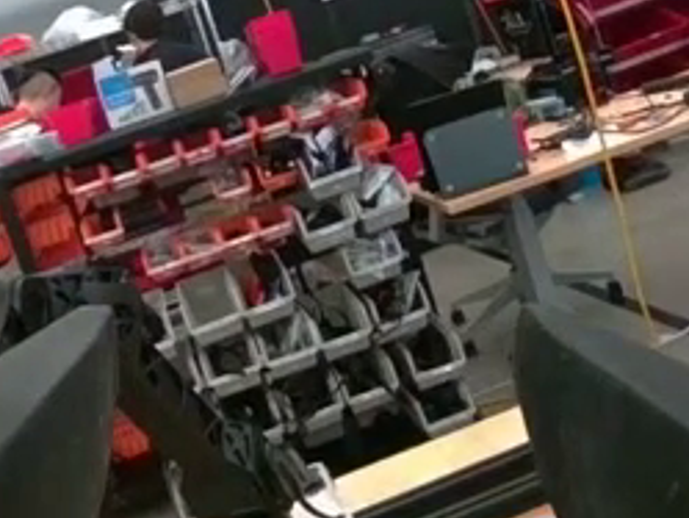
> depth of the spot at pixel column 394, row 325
248 cm.
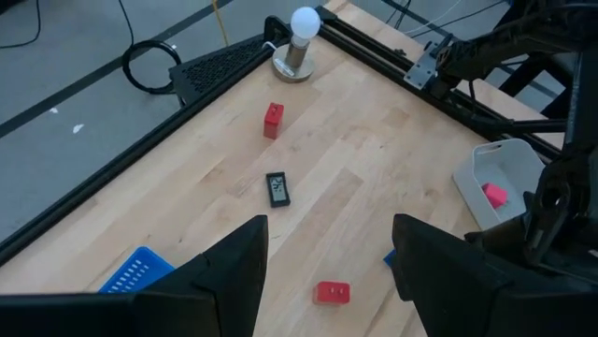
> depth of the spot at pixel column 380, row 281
50 cm.
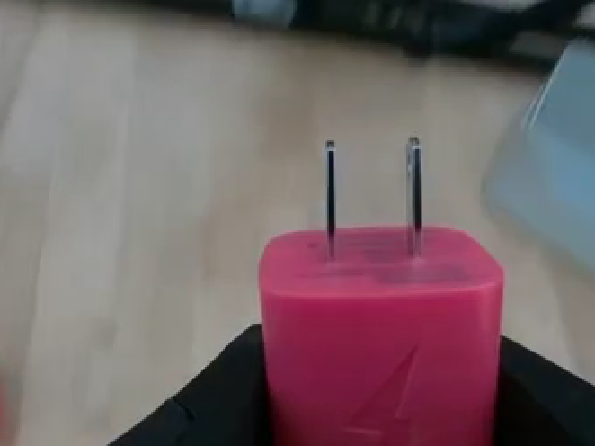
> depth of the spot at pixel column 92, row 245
37 cm.
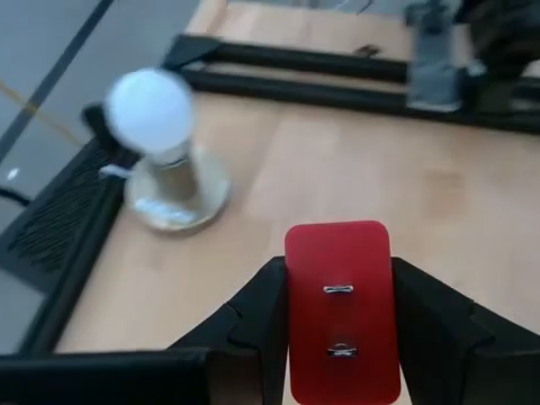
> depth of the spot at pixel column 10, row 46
188 cm.
